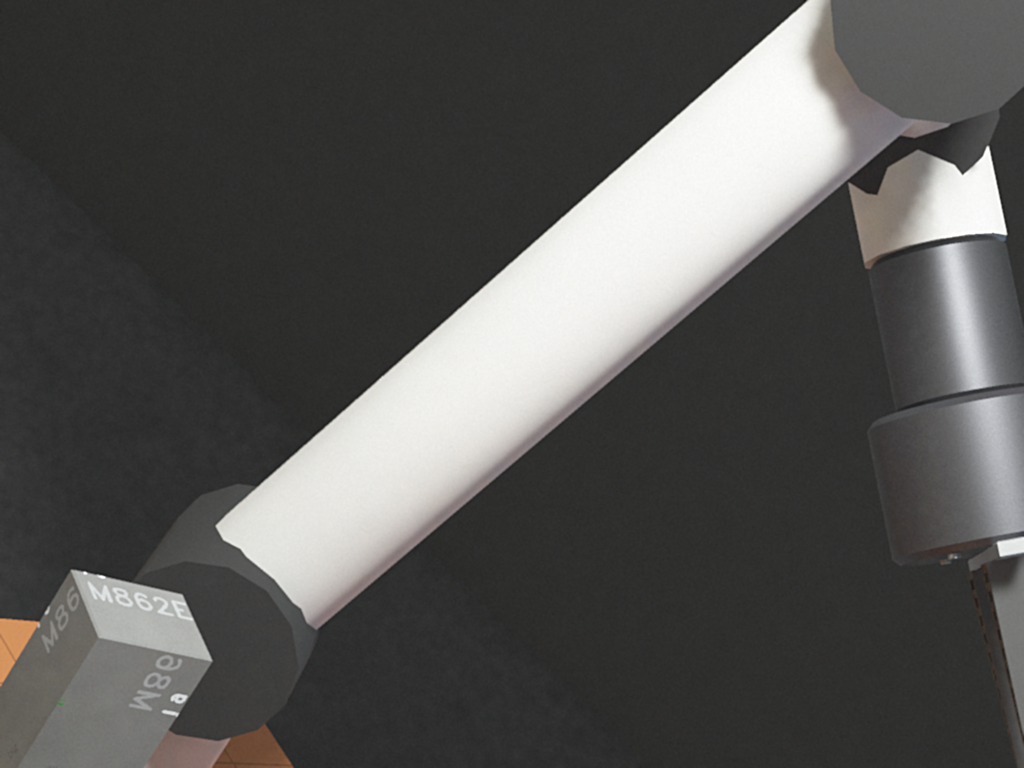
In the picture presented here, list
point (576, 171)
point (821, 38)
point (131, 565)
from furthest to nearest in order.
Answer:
point (576, 171) > point (131, 565) > point (821, 38)

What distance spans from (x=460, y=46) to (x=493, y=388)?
272.3 centimetres

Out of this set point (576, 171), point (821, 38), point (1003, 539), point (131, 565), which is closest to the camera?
point (821, 38)

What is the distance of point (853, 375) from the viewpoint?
10.773 feet

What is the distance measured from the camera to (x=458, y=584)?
11.818ft

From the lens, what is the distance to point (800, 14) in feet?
2.863

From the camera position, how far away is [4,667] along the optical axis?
1.113 m

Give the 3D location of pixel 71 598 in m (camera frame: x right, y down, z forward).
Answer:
(-0.153, 0.074, 0.862)

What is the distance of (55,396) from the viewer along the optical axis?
339.7 centimetres

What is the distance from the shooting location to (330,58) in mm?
3708

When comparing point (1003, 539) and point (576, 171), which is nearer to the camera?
point (1003, 539)

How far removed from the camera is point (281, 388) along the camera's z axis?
377.4 centimetres

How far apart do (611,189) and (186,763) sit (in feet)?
0.951

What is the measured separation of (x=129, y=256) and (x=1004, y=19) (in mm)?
3186

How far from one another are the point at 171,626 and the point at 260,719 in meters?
0.096

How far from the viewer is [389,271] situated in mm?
3664

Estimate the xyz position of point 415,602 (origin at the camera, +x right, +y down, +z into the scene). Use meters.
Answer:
(-0.135, 0.306, 3.480)

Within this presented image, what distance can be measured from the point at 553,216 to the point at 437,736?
2.539ft

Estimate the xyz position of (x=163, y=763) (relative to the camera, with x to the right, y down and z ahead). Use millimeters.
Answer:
(-138, 150, 983)

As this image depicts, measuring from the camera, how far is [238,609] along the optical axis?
941mm

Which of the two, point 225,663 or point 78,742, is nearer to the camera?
point 78,742

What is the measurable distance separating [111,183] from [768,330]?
1.169 m
